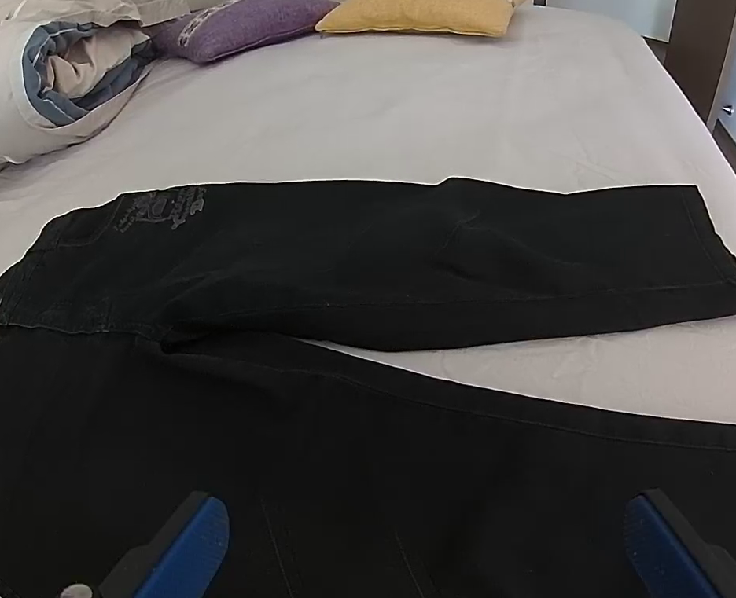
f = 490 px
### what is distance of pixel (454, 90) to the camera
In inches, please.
~26.0 in

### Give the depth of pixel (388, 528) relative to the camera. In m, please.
~0.226 m

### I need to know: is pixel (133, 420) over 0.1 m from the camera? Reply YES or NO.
YES

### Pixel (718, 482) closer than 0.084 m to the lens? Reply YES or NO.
NO

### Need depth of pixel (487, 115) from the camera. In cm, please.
~59.4 cm

